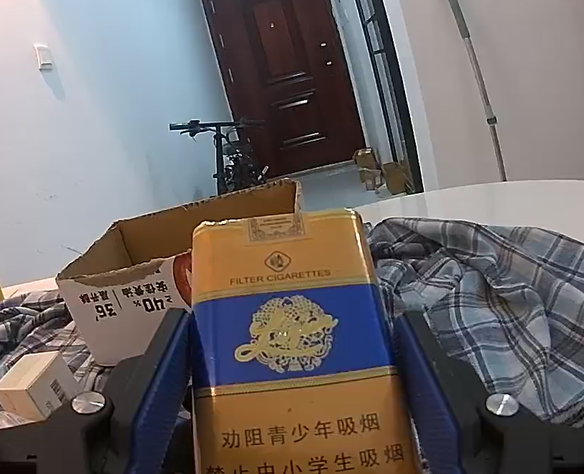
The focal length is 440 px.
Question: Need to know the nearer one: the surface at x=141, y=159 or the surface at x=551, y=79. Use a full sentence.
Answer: Comparing how far the surface at x=141, y=159 and the surface at x=551, y=79 are from the camera, the nearer is the surface at x=551, y=79.

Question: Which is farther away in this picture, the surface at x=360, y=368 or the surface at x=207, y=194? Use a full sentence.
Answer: From the camera's viewpoint, the farther of the surface at x=360, y=368 and the surface at x=207, y=194 is the surface at x=207, y=194.

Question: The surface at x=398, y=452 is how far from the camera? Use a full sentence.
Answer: Seen from the camera, the surface at x=398, y=452 lies at a depth of 0.3 feet.

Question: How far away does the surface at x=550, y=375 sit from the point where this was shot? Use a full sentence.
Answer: The photo places the surface at x=550, y=375 at a depth of 0.7 feet.

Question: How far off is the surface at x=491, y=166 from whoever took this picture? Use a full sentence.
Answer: The distance between the lens and the surface at x=491, y=166 is 5.1 feet.

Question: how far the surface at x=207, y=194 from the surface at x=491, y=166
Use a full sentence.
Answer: Measured in 3D, the distance from the surface at x=207, y=194 to the surface at x=491, y=166 is 6.3 feet.

